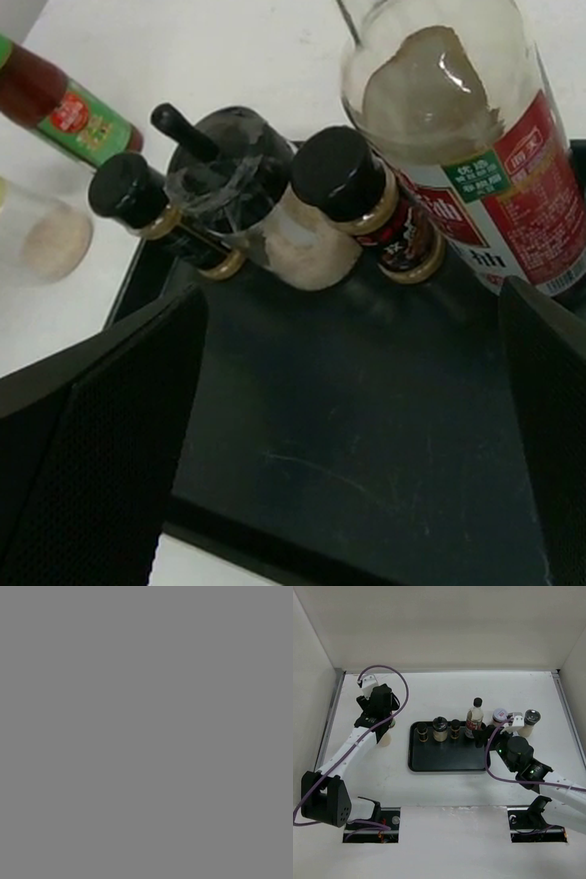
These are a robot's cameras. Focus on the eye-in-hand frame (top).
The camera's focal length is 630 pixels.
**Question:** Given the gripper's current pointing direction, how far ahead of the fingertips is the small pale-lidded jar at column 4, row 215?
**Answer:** 0.206 m

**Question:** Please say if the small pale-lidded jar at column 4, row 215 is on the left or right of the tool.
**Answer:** left

